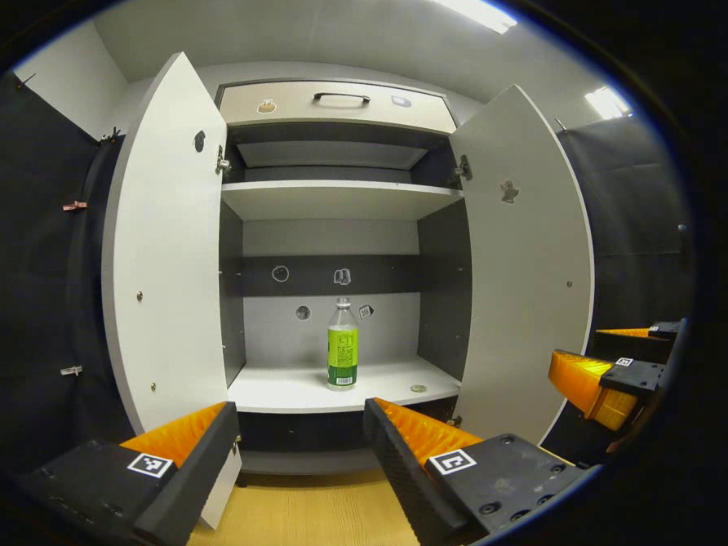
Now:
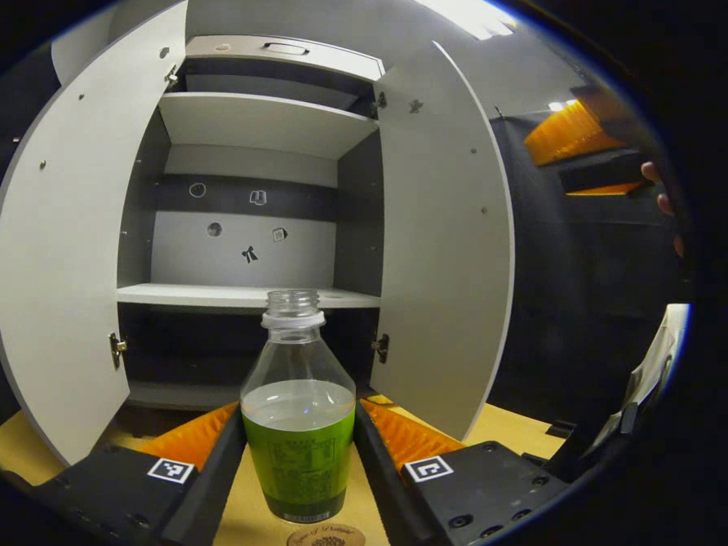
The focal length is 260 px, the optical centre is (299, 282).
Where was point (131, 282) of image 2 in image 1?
[233, 374]
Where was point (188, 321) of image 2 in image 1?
hidden
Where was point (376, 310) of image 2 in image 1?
[454, 398]
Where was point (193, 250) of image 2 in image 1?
[285, 334]
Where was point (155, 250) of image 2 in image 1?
[248, 336]
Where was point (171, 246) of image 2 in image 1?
[263, 331]
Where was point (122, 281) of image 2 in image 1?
[228, 378]
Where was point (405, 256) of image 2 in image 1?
[484, 361]
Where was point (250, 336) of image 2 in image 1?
hidden
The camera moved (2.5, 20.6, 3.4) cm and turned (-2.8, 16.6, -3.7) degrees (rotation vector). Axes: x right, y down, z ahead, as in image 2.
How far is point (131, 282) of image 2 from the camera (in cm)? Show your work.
Match in image 1: (233, 374)
Lens distortion: too large to triangulate
Estimated depth ~ 45.3 cm
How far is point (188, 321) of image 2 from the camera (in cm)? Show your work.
Match in image 1: hidden, so can't triangulate
Estimated depth ~ 59.6 cm
